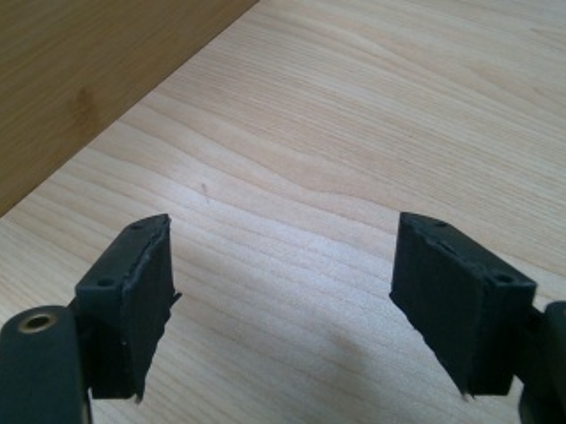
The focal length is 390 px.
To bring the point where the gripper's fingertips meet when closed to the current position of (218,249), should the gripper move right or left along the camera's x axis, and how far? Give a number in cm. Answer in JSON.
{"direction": "left", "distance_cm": 2.2}

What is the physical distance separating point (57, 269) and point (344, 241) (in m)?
0.102

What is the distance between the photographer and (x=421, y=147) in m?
0.172

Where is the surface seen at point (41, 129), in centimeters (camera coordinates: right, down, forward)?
(-9.0, -3.1, 13.5)

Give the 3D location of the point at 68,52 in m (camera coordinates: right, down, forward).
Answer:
(-0.077, -0.057, 0.130)

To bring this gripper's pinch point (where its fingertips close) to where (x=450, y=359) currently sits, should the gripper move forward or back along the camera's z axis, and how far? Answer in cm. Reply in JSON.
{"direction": "back", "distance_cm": 3.3}

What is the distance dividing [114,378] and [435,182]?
0.456 feet

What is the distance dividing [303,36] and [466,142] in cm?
10.3

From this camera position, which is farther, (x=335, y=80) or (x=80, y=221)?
(x=335, y=80)

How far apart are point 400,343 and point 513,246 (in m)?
0.061

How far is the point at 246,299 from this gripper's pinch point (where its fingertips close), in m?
0.027

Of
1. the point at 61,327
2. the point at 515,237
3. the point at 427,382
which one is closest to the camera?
the point at 61,327

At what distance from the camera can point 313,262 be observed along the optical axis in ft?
0.448

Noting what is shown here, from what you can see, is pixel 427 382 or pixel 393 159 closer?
pixel 427 382

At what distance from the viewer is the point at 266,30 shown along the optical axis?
0.701 ft

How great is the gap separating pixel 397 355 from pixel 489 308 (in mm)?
58

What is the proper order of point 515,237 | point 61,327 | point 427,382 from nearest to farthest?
point 61,327 → point 427,382 → point 515,237

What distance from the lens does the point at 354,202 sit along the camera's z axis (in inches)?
6.01

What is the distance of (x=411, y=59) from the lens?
0.207m

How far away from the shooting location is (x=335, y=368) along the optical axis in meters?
0.117

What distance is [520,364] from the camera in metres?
0.071

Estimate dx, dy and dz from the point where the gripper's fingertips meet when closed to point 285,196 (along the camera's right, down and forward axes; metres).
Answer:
(0.002, -0.014, 0.039)

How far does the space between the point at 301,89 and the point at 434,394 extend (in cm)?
13.9

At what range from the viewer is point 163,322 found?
8.5 cm

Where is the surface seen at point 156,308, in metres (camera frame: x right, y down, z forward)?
(-0.027, 0.021, 0.080)

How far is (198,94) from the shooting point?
0.181 m
